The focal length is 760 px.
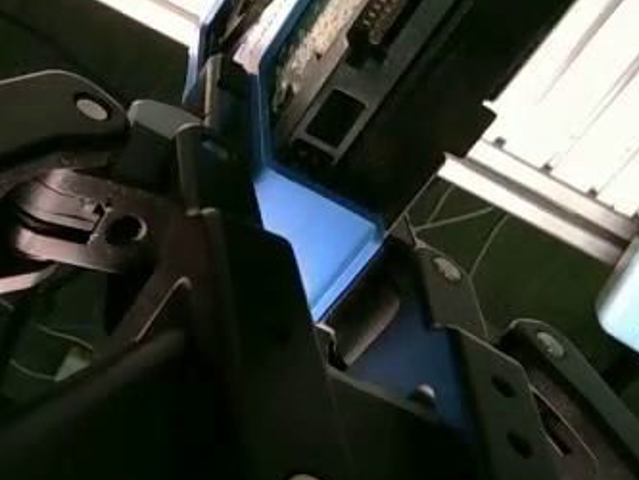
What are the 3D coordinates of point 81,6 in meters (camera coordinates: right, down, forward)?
(-0.403, -0.396, 1.228)

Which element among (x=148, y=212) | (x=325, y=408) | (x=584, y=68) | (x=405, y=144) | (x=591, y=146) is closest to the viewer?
(x=325, y=408)

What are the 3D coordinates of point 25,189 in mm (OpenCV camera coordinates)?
(-41, -7, 101)

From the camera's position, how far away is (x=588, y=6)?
1.531 ft

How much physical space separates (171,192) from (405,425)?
46 millimetres

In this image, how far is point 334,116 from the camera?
130 mm

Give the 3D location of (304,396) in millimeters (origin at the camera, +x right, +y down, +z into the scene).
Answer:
(-2, 16, 81)

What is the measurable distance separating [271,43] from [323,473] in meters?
0.106

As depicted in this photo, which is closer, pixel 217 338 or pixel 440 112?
pixel 217 338

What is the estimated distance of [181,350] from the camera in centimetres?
8.5

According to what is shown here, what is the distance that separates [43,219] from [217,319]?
37 mm

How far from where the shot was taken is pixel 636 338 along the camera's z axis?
0.570 m

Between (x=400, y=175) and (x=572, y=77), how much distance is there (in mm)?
395

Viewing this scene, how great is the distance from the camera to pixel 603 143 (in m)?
0.518

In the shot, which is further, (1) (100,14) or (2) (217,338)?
(1) (100,14)

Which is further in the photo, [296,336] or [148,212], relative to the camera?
[148,212]

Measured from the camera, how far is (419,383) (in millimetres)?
110

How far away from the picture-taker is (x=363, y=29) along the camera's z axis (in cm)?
12.5

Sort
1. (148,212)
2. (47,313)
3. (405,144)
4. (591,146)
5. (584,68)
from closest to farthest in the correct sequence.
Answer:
(148,212)
(405,144)
(584,68)
(591,146)
(47,313)

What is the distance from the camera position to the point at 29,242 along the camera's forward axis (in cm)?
10.4

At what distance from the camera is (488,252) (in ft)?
5.309
